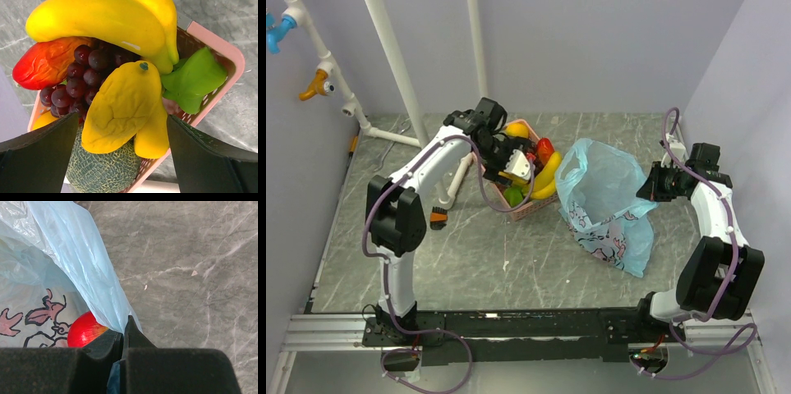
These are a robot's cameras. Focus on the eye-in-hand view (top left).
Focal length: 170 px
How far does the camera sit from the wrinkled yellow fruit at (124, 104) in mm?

The wrinkled yellow fruit at (124, 104) sits 132 mm from the camera.

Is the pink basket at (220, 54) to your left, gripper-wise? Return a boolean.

False

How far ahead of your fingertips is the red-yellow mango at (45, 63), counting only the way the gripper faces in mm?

The approach-axis offset between the TCP and the red-yellow mango at (45, 63) is 73 mm.

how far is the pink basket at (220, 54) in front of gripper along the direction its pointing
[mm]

The approach-axis offset between the TCP and the pink basket at (220, 54) is 52 mm.

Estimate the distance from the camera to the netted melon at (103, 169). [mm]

In this image, the depth of the netted melon at (103, 169) is roughly 219 mm.

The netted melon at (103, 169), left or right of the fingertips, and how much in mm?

Seen from the wrist camera, the netted melon at (103, 169) is offset from the fingertips by 26 mm left.

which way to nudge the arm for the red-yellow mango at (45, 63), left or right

Compared with the jaws, the red-yellow mango at (45, 63) is off to the left.

